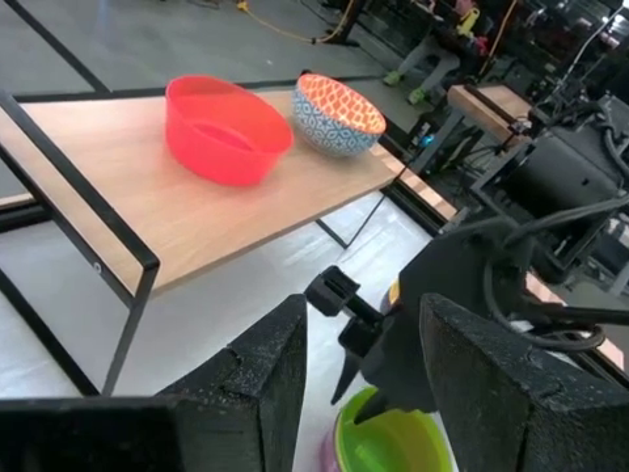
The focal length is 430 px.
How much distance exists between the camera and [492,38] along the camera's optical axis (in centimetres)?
354.3

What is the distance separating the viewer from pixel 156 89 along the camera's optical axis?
2301mm

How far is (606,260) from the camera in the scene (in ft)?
6.939

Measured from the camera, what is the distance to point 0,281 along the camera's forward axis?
1.245ft

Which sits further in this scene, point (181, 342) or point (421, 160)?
point (421, 160)

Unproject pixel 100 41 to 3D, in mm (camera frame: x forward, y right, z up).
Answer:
(2373, -1185, 1077)

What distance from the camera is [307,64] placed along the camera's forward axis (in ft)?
12.161

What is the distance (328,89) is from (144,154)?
26.0cm

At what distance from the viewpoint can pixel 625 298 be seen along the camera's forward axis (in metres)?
1.971

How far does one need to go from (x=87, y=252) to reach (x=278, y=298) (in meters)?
0.275

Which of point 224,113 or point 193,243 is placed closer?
point 193,243

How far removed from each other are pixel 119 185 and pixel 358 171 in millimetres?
293

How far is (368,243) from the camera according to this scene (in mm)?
702

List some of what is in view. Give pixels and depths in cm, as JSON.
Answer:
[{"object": "shelf", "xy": [165, 209], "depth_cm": 32.4}]

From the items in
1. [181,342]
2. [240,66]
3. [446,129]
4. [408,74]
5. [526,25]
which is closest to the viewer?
[181,342]

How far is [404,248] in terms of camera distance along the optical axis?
74.4cm

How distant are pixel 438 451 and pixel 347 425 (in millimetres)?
80

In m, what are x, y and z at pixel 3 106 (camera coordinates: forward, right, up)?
(0.281, -0.203, 0.084)
